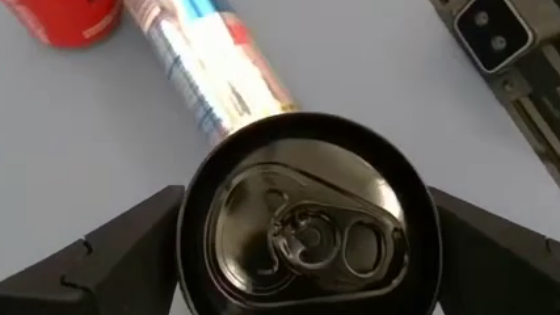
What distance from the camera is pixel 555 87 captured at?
24.2 centimetres

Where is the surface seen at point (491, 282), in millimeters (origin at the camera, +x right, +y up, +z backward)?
(38, -22, -79)

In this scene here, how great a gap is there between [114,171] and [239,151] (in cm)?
16.5

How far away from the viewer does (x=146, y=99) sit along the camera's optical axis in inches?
9.82

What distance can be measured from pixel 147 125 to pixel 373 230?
0.605ft

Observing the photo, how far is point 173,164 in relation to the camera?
0.788 feet

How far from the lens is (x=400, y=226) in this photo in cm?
9.2

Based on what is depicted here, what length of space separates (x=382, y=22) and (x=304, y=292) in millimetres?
229

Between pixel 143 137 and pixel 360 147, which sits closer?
pixel 360 147

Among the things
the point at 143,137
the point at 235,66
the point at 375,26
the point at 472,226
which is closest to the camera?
the point at 472,226

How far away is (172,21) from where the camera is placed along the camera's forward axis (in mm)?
221

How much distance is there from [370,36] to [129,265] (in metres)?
0.24

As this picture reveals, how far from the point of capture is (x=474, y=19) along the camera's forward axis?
10.06 inches

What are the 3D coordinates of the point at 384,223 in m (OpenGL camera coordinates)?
(0.022, -0.014, -0.092)

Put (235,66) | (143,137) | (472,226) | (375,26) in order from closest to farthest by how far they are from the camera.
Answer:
1. (472,226)
2. (235,66)
3. (143,137)
4. (375,26)

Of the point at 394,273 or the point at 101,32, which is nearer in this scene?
the point at 394,273

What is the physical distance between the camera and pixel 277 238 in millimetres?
91

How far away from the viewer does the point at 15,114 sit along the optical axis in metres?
0.24

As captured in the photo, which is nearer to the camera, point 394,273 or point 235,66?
point 394,273

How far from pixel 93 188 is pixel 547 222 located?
0.26 metres

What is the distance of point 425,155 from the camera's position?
0.25m

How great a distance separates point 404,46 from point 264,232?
219 mm

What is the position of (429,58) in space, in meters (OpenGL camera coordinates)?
(0.096, 0.064, -0.273)
